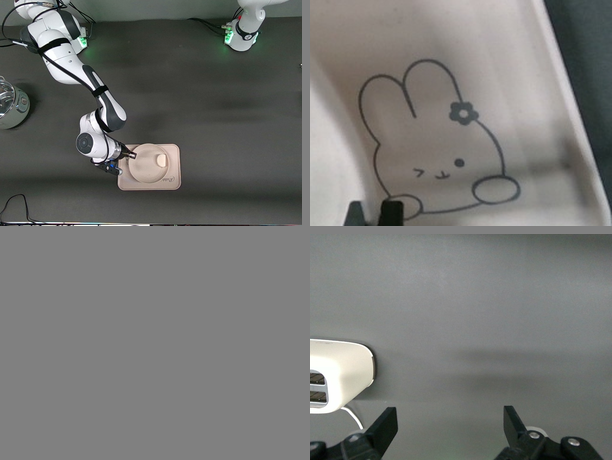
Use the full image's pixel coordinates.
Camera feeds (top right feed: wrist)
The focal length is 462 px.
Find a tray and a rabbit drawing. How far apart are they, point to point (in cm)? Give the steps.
Tray: at (488, 12), depth ≈ 15.5 cm
Rabbit drawing: at (435, 155), depth ≈ 17.5 cm
Difference in the image plane ≈ 5.4 cm
Depth difference = 17.5 - 15.5 = 2.0 cm
Distance = √(difference in the image plane² + depth difference²) = √(5.4² + 2.0²) = 5.8 cm
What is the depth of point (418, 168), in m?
0.18
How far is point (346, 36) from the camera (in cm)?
17.2
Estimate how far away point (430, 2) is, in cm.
16.0
